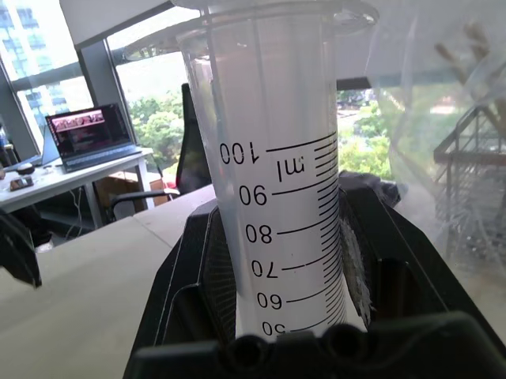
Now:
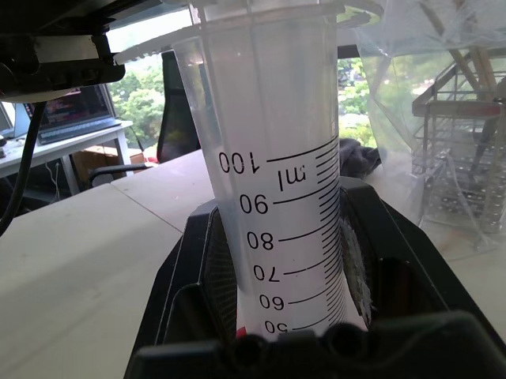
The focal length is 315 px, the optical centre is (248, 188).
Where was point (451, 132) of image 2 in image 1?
[475, 181]
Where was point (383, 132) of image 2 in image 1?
[405, 178]
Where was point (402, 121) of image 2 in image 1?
[423, 168]
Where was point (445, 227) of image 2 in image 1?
[473, 274]
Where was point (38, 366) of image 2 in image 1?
out of view
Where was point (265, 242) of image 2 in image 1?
moved
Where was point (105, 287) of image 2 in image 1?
[131, 331]
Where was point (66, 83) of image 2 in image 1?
moved
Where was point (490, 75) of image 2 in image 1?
out of view
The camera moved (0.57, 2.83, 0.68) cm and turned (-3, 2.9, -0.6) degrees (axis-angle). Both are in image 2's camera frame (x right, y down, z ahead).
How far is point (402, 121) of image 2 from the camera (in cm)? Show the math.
Same point in image 1: (423, 168)
Lens distortion: small
Corrected for the turn = (423, 168) rotated by (3, -2.9, 0.6) degrees = (404, 154)
Disparity in y = 154 - 121 = 33 px
Pixels from centre = 154 - 188 = -34 px
Depth = (focal length * move down - pixels from centre * move ahead) / disparity = (315 * 2.83 - (-34) * 0.68) / 33 = (891.45 - (-23.12)) / 33 = 914.57 / 33 = 27.7 cm
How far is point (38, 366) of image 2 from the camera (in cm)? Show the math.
Same point in image 1: out of view, so can't triangulate
Depth by eye ~ 22.7 cm
